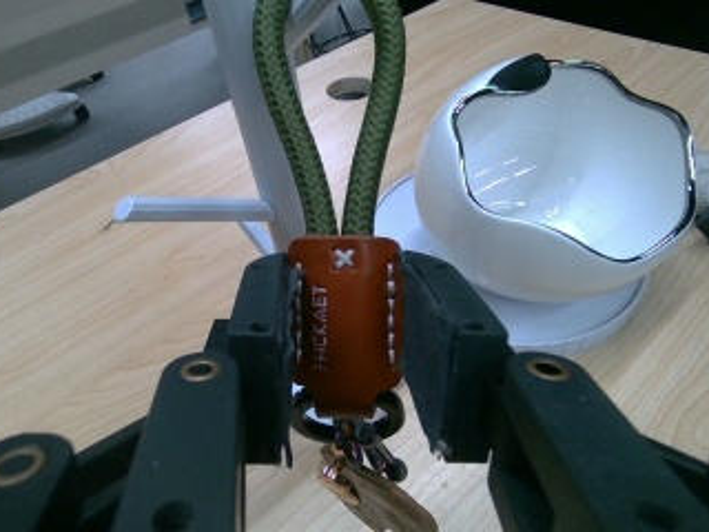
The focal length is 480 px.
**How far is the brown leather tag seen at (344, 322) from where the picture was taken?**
roughly 95 mm

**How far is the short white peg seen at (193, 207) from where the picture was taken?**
roughly 136 mm

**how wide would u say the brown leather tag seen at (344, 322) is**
roughly 20 mm

